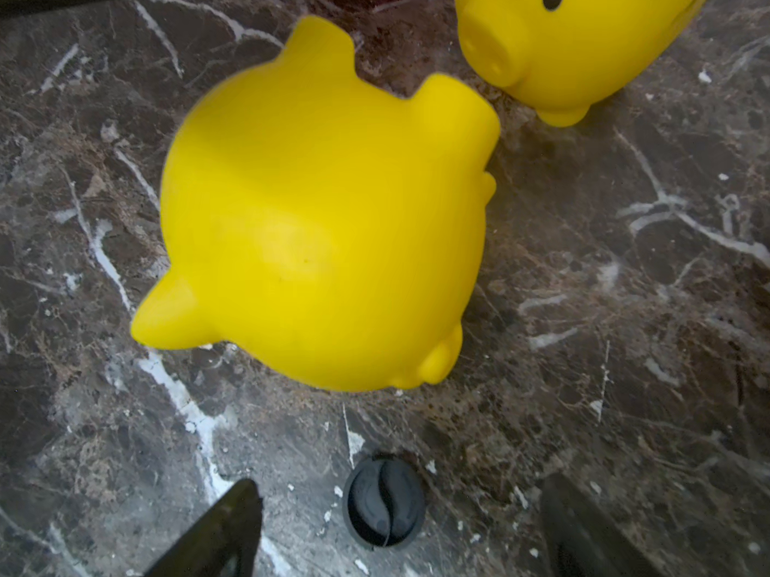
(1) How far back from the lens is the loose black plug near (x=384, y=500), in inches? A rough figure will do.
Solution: 6 in
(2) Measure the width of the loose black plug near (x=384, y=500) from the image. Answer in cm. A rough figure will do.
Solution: 4 cm
